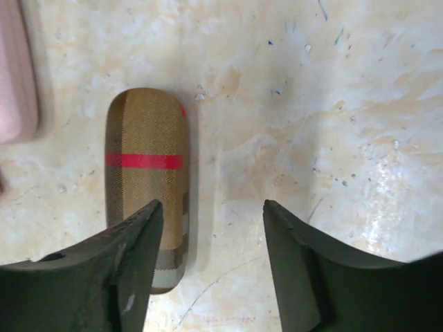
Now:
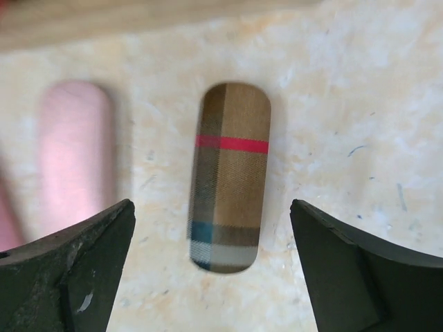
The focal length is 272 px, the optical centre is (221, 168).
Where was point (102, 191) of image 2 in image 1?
[10, 71]
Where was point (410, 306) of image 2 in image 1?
on the gripper
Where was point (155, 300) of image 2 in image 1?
[85, 181]
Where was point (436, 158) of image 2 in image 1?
out of view
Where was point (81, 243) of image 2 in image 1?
on the gripper
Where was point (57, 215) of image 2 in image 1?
out of view
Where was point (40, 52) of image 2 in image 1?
out of view
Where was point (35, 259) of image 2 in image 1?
on the gripper
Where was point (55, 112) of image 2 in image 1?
out of view
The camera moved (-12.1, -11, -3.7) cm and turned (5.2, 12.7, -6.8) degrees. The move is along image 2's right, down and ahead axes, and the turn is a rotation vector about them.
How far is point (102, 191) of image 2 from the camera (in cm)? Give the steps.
In image 1: (10, 71)
Lens distortion: small
Corrected for the turn = (10, 71) rotated by (-5.2, -12.7, 6.8) degrees = (-82, 47)
Parallax in x = -82 - 102 = -184 px
Pixels from centre = -82 - 221 = -303 px
Depth = (focal length × move right - pixels from centre × move ahead) / parallax = (272 × (-12.1) - (-303) × (-3.7)) / (-184) = (-3291.2 - 1121.1) / (-184) = -4412.3 / (-184) = 24.0 cm
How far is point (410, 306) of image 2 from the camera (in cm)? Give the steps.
In image 1: it moves with the camera, so can't triangulate
Depth by eye ≈ 6.2 cm
